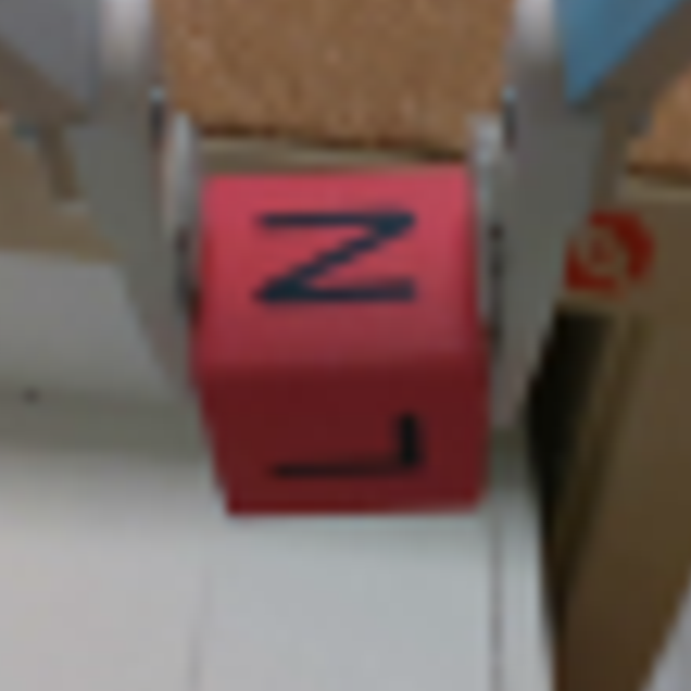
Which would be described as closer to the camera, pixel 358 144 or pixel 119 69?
pixel 119 69

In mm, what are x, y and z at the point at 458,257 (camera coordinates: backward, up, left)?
(-185, 12, -16)

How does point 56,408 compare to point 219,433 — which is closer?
point 219,433

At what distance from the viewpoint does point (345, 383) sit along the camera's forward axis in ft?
0.594

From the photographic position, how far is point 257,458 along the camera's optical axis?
20.0cm

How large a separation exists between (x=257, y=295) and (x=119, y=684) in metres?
0.159

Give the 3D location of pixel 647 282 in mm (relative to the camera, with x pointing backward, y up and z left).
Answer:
(-313, 15, -72)

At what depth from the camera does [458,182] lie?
19.1 centimetres

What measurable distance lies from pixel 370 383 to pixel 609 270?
0.144 m

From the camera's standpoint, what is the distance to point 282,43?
0.317 metres

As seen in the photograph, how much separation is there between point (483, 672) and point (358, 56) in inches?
5.99

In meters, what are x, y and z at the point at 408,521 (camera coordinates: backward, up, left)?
(-0.352, -0.047, -0.017)

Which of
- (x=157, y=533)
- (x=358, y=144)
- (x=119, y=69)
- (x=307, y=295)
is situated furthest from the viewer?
(x=157, y=533)

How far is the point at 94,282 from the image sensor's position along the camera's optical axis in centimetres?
35.0

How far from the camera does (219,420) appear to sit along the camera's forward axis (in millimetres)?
189

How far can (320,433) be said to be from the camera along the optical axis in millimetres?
194

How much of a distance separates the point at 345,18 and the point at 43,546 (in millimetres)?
152

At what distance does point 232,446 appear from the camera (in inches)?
7.71

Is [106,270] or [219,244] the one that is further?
[106,270]

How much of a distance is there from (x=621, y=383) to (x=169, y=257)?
0.682 ft

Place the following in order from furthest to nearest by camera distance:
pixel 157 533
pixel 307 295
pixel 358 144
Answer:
1. pixel 157 533
2. pixel 358 144
3. pixel 307 295

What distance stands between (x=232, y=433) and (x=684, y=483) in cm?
20.4

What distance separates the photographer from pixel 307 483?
208 millimetres
